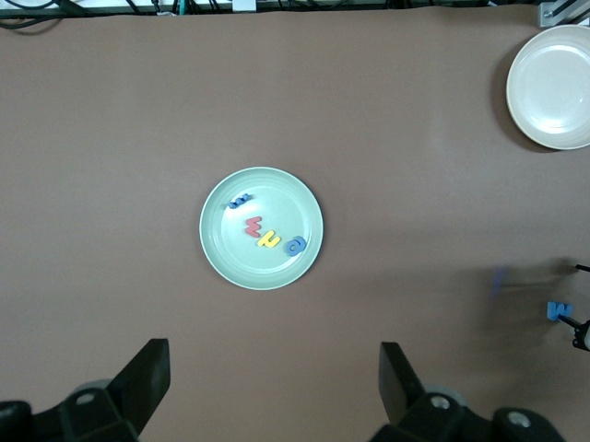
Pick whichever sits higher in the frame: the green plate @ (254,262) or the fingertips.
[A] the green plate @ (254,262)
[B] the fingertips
[A]

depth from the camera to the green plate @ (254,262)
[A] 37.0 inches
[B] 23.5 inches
[B]

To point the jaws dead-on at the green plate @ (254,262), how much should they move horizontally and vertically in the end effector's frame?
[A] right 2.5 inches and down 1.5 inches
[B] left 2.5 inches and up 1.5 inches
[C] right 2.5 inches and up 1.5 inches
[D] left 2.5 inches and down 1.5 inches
[D]

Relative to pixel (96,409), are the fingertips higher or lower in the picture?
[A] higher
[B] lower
[A]

